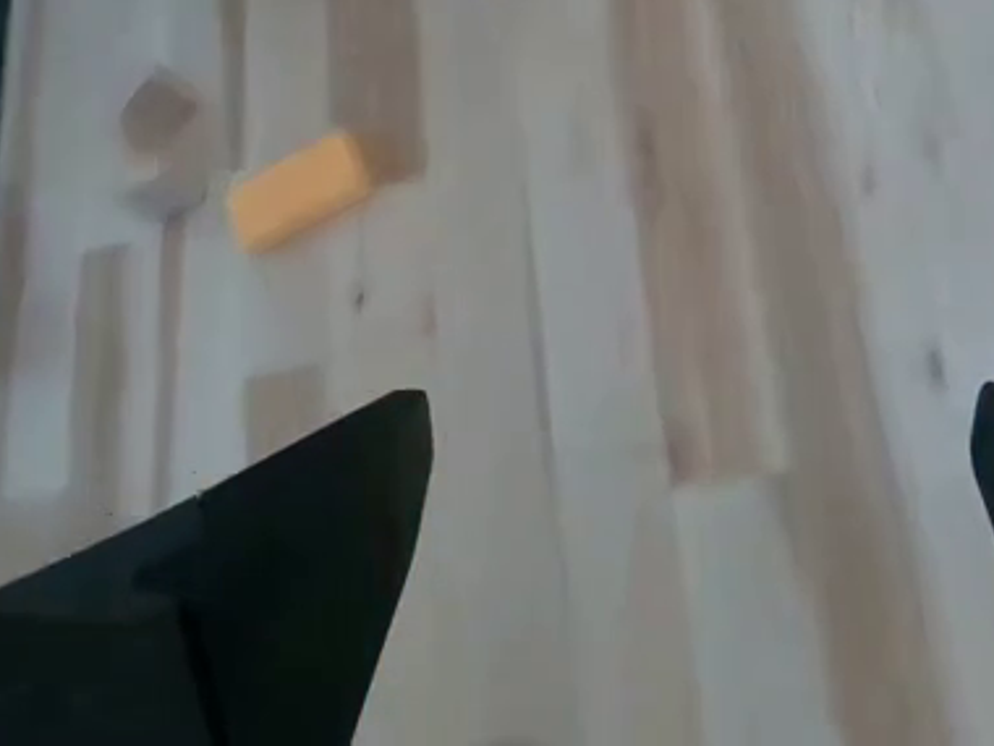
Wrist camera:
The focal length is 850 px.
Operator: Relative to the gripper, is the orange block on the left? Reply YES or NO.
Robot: YES
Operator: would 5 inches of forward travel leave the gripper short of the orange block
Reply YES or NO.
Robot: YES
